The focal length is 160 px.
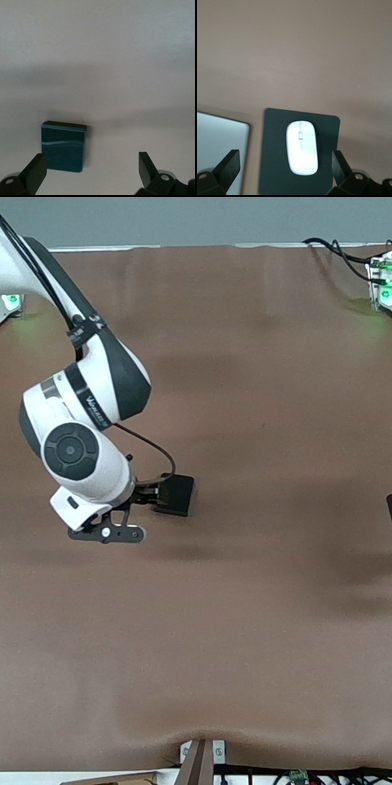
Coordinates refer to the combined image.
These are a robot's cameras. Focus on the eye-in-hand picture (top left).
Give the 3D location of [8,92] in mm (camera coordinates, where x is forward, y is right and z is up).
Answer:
(254, -142, 7)

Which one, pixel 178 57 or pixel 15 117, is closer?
pixel 178 57

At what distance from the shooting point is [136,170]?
0.272m

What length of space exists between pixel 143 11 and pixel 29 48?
16.9 centimetres

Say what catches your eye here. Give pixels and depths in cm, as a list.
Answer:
- phone (64, 146): 25.3 cm

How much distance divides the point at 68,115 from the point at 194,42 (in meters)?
0.213

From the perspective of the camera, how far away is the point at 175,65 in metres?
0.219

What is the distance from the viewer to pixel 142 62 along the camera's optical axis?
0.730 ft

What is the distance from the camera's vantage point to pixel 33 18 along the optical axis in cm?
22.1

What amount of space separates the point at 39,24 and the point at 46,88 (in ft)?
0.304

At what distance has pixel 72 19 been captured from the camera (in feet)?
0.710

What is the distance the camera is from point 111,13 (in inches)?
8.24

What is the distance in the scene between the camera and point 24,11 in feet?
0.719

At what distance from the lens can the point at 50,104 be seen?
0.253 m

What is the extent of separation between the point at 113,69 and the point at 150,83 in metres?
0.059

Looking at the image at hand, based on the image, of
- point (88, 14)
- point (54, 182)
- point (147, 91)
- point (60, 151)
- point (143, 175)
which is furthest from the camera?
point (54, 182)

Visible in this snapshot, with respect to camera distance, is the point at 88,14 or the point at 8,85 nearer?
the point at 88,14

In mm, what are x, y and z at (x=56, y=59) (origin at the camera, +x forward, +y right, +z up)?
(233, -60, 56)
